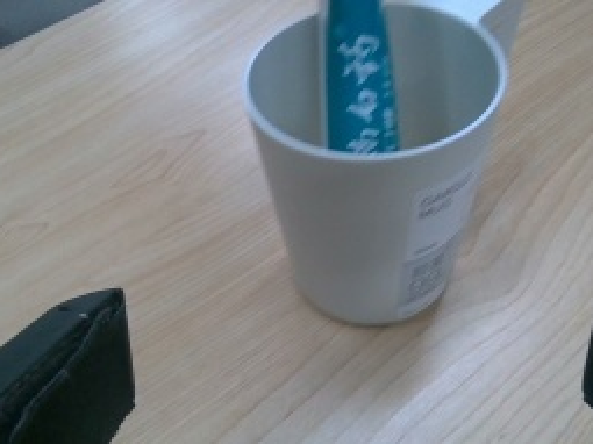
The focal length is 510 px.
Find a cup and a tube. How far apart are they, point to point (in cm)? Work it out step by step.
Cup: pixel (377, 175), depth: about 13.0 cm
Tube: pixel (354, 75), depth: about 14.5 cm
Offset across the image: about 3.2 cm
Depth offset = 14.5 - 13.0 = 1.5 cm
Distance = sqrt(offset across the image^2 + depth offset^2) = sqrt(3.2^2 + 1.5^2) = 3.5 cm
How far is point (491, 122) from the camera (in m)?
0.135
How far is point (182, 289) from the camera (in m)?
0.229
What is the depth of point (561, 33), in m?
0.310
